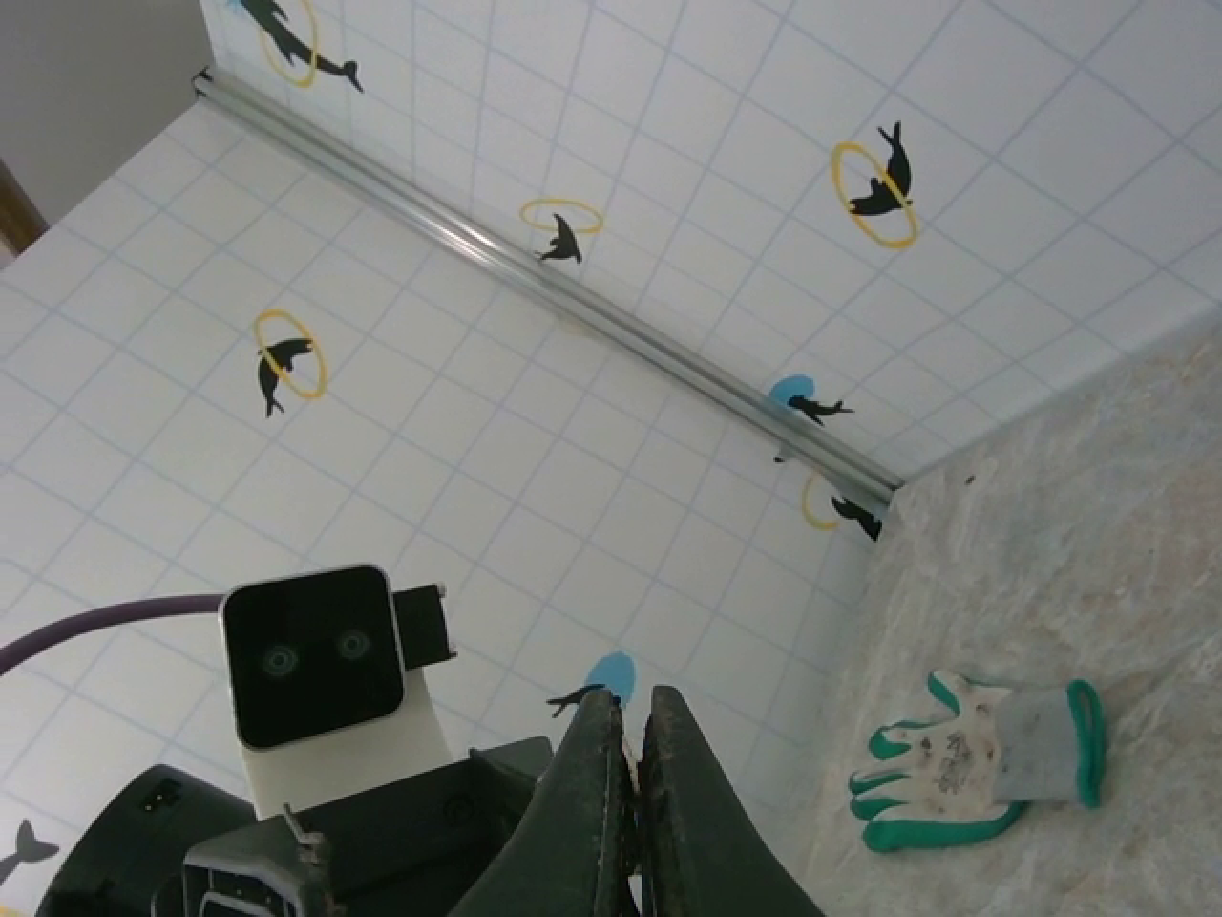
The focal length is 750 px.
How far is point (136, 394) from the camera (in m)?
0.752
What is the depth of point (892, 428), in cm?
84.5
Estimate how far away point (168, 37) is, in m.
0.827
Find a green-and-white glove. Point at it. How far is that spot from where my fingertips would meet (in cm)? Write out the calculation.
Where the fingertips would meet: at (634, 732), depth ≈ 9.5 cm
Green-and-white glove: at (957, 778), depth ≈ 48.4 cm
Ahead = object depth - fingertip depth = 48.4 - 9.5 = 38.9 cm
Right of the fingertips ≈ 22.0 cm
Down from the fingertips ≈ 17.4 cm
Total distance = sqrt(ahead^2 + right^2 + down^2) = sqrt(38.9^2 + 22.0^2 + 17.4^2) = 48.0 cm
